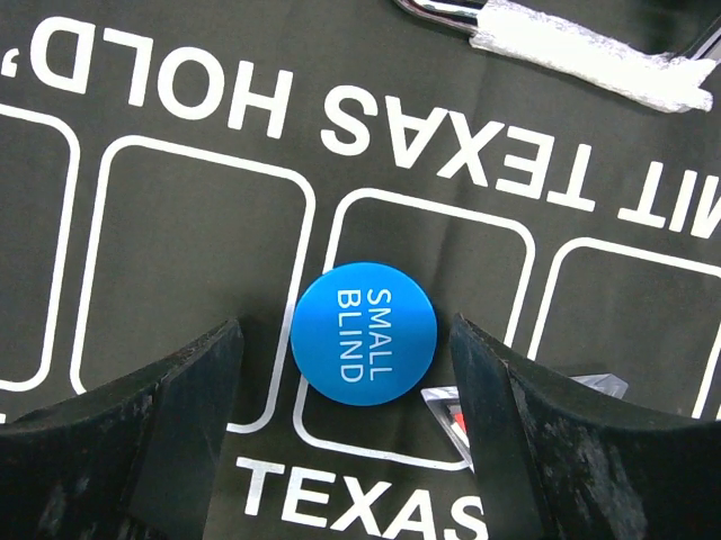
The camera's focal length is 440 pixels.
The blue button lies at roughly 15 cm from the camera.
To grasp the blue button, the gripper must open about 5 cm.
